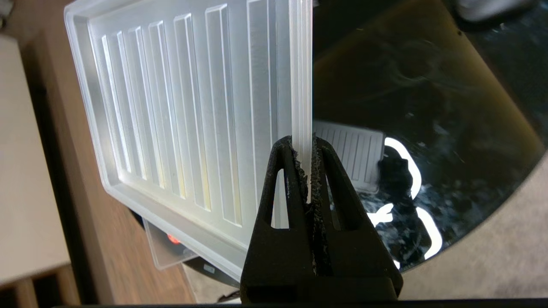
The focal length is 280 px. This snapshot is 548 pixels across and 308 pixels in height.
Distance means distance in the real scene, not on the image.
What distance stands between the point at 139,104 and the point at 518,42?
0.46 metres

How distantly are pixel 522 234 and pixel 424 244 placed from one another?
48.3 centimetres

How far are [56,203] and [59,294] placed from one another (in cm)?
45.2

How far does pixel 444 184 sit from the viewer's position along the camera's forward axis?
1.259 feet

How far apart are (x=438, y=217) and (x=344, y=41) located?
0.30 metres

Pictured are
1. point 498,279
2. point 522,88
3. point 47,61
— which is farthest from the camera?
point 47,61

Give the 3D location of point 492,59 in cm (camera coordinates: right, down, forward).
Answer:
(29.1, -12.7, 36.3)

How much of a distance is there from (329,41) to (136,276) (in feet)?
4.07

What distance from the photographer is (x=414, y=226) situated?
398mm

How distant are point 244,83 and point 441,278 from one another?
818 millimetres

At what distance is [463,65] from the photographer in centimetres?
37.7

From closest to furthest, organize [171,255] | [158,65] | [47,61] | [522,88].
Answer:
[158,65], [522,88], [171,255], [47,61]

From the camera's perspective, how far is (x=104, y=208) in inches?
50.83

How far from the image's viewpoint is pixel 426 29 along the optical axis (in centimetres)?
39.7

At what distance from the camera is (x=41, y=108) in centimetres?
152.7

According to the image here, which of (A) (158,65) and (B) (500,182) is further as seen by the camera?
(B) (500,182)

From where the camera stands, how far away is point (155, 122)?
24.2cm

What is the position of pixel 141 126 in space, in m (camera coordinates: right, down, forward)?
(-0.124, -0.026, 0.258)

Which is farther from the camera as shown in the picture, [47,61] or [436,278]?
[47,61]

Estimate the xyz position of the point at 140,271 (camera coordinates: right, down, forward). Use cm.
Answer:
(-57.8, 50.8, 118.4)

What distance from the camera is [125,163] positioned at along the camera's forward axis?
28.8 cm

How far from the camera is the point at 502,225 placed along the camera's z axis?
2.234ft

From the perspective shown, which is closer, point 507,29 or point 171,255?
point 507,29
